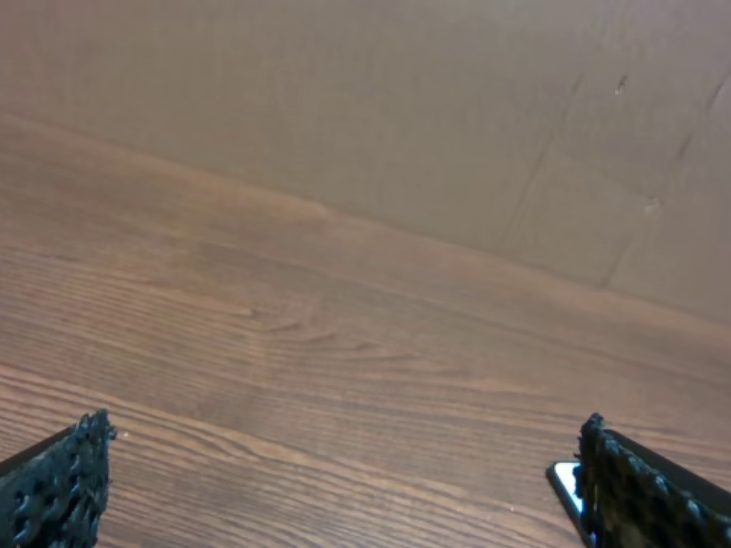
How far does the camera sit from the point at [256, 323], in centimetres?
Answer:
39.0
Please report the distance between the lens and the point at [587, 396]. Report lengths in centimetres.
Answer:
43.0
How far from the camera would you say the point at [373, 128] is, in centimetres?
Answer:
58.4
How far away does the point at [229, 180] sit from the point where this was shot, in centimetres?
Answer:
60.8
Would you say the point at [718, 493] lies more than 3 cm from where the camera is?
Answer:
yes
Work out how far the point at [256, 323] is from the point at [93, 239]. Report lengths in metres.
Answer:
0.171
